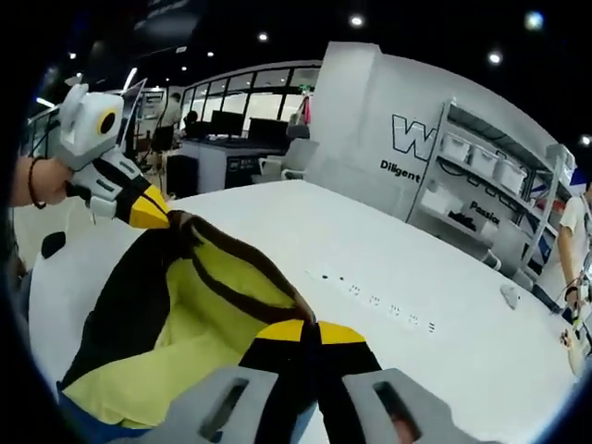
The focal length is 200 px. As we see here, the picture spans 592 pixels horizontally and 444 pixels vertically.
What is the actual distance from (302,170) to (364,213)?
4.402 feet

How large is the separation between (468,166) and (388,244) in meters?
1.53

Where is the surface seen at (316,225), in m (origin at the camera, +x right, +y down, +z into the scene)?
(0.026, -0.017, 0.544)

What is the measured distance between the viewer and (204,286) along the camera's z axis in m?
0.17

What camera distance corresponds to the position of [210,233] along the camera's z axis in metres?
0.14

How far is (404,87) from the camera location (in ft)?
5.69

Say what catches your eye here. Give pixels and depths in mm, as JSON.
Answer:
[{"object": "white table", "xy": [388, 268], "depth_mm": 422}, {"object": "garment", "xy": [185, 314], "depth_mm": 185}]

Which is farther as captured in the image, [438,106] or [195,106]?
[195,106]

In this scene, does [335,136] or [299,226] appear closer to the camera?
[299,226]

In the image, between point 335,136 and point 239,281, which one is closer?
point 239,281

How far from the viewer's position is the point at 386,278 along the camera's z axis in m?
0.38

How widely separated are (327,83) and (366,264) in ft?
8.18

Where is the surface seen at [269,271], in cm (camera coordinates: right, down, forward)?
(-2.6, 2.8, 13.1)

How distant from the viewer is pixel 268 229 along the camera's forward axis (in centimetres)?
45.6

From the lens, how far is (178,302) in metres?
0.19

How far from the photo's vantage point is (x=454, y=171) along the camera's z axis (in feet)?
5.78

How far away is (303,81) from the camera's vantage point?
2.74m

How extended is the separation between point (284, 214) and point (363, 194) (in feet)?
1.80
